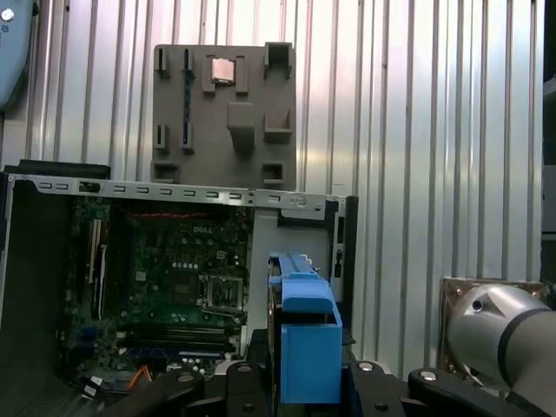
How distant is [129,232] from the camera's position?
0.468 metres

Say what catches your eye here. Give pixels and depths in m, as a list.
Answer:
- motherboard (175,278): 0.479 m

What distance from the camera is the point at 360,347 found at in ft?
1.672

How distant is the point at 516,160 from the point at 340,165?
0.282 meters

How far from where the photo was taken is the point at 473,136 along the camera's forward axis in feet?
1.749

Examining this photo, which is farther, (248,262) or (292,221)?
(248,262)

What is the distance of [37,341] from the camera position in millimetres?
406

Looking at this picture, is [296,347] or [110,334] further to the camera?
[110,334]

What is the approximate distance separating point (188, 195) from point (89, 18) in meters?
0.380

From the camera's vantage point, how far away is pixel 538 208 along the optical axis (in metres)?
0.535

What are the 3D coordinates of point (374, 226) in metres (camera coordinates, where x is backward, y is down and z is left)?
(-0.518, 0.021, -0.149)

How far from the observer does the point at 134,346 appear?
18.11 inches

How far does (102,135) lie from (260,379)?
49.3 centimetres

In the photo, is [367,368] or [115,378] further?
[115,378]

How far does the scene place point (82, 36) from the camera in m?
0.505

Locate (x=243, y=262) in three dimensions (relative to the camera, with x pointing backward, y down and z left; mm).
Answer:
(-485, 71, 45)

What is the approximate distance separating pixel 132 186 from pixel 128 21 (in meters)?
0.329

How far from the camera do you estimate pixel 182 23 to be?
514 millimetres
